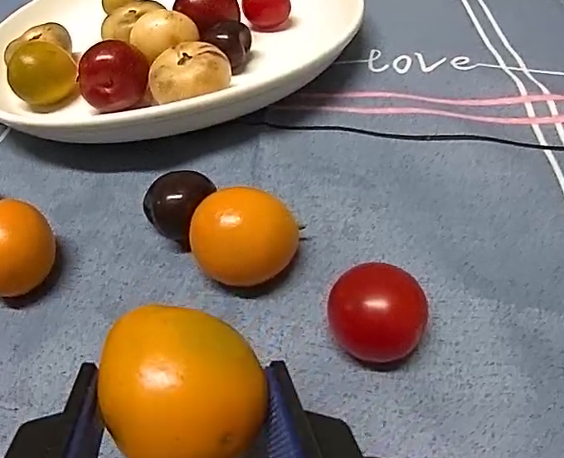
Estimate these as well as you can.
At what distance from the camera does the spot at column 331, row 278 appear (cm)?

I'd say 18.7 cm.

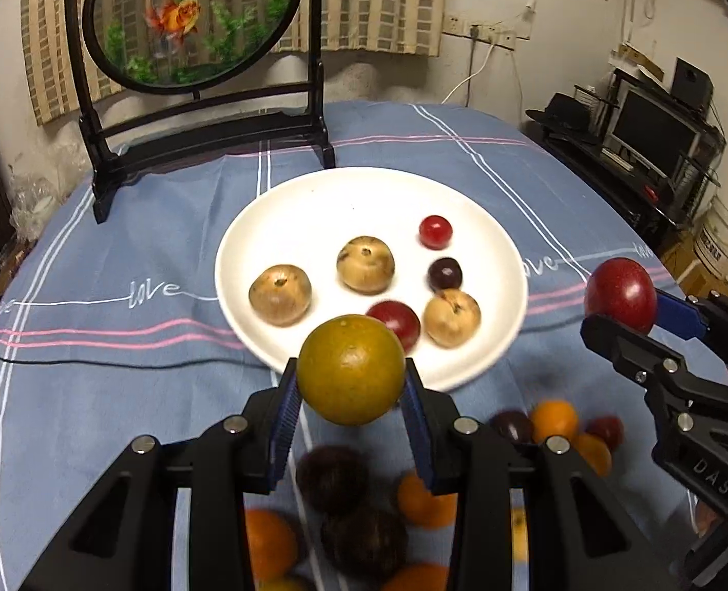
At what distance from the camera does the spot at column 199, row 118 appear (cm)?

I'd say 84.5 cm.

